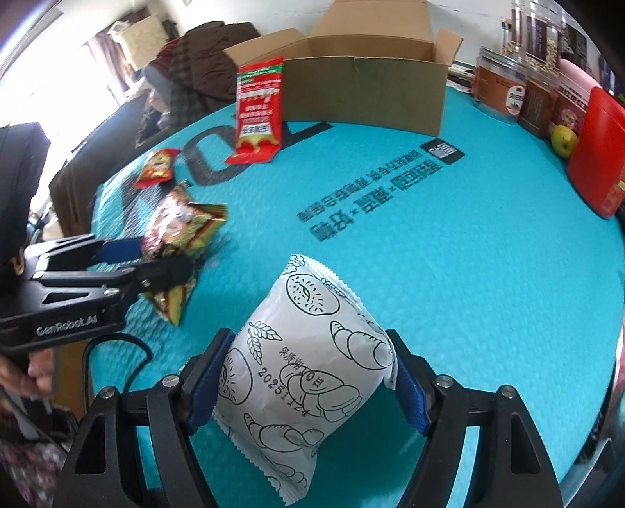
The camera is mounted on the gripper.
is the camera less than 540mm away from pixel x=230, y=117 Yes.
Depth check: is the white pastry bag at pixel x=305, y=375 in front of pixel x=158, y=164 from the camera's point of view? Yes.
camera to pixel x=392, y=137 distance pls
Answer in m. 0.213m.
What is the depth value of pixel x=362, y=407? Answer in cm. 10.5cm.
